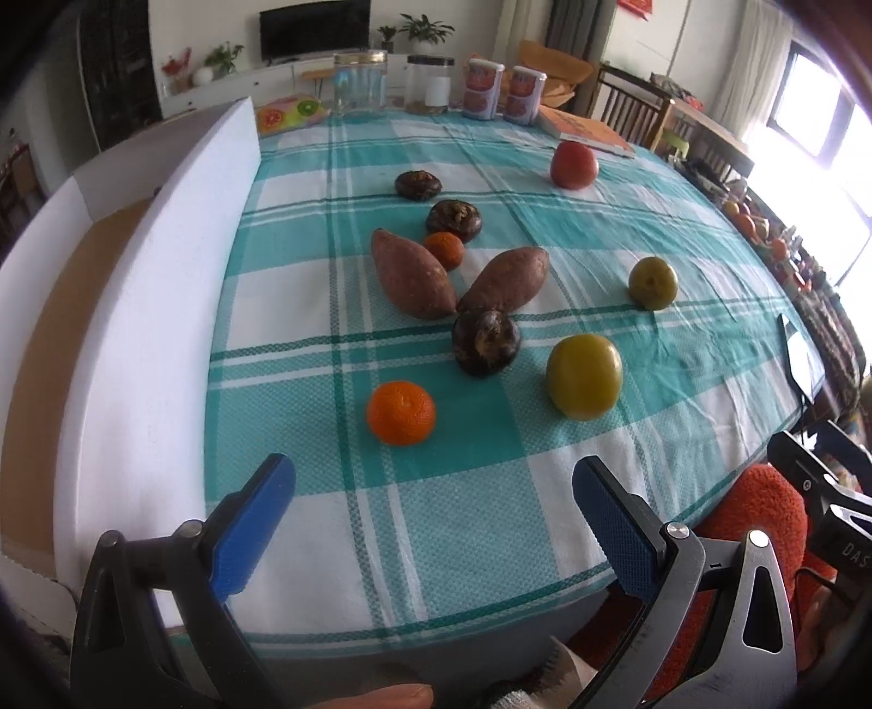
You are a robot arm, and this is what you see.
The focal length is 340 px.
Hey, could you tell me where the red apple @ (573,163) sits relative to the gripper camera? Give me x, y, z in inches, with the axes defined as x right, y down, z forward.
(6.7, -9.3, 13.0)

